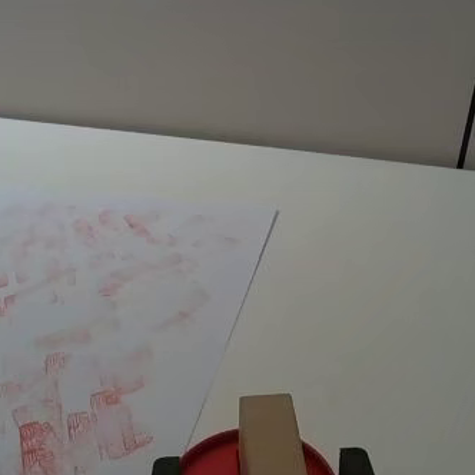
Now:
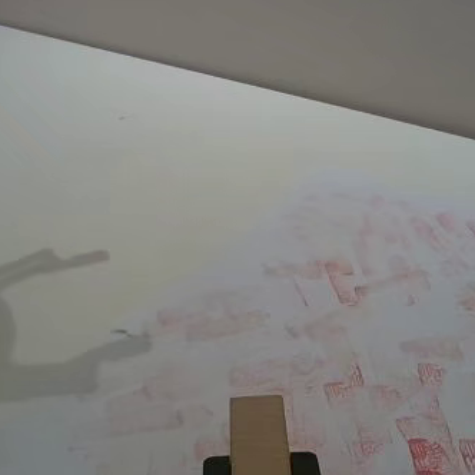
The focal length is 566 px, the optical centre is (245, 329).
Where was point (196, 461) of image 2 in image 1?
out of view
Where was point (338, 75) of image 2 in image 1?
[24, 93]
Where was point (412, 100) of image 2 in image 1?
[94, 108]
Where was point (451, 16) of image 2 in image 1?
[97, 28]
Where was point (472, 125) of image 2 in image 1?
[150, 122]
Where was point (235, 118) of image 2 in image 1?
out of view
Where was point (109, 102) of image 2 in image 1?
out of view
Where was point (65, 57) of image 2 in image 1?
out of view
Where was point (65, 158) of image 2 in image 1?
out of view
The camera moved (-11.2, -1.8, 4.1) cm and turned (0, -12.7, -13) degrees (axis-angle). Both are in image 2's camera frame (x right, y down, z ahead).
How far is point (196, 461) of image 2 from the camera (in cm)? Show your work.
Same point in image 1: out of view, so can't triangulate
Estimated depth ≈ 20.9 cm
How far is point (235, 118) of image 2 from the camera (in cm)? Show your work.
Same point in image 1: out of view, so can't triangulate
Estimated depth ≈ 46.8 cm
